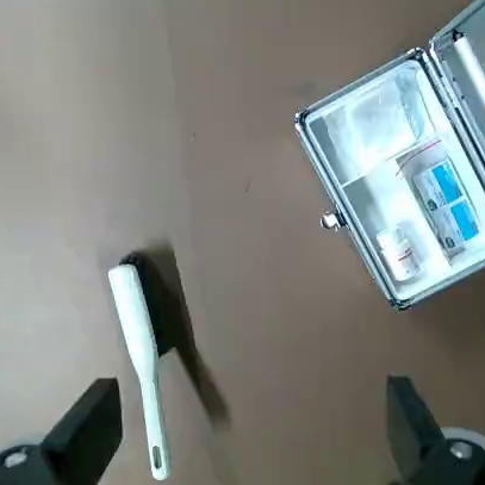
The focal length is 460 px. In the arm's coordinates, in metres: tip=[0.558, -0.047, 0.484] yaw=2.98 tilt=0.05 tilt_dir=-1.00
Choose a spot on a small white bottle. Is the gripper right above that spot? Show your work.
Small white bottle: at (396, 247)
Where the gripper would land: (289, 232)
Error right in the image: about 0.124 m
Error up in the image: about -0.007 m
Image right, in the arm's axes = (cos(yaw), sin(yaw)) = (cos(2.98), sin(2.98)) = (-0.987, 0.161)
Image up, in the arm's axes = (-sin(yaw), cos(yaw)) = (-0.161, -0.987)
Move = error right * image right + error up * image up = 0.124 * (-0.987, 0.161) + (-0.007) * (-0.161, -0.987) = (-0.121, 0.027) m
New position = tip + move = (0.558, -0.047) + (-0.121, 0.027) = (0.437, -0.020) m
Length of the move = sqrt((-0.121)^2 + 0.027^2) = 0.124 m
Lined up (within 0.02 m)? 0.124 >= 0.02, so no
